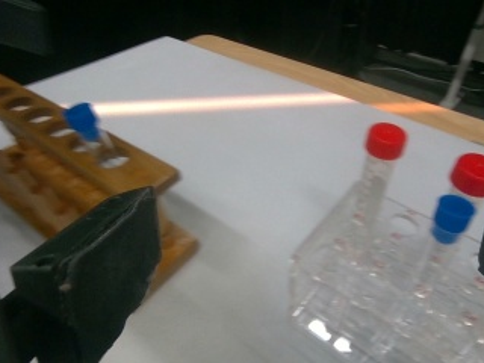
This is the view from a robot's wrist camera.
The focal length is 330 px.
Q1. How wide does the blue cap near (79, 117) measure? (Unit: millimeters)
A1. 14

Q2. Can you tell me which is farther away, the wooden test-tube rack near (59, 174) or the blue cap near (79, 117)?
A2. wooden test-tube rack

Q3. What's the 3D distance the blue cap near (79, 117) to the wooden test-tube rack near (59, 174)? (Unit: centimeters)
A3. 15.5

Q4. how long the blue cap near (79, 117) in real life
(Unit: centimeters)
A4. 2.1

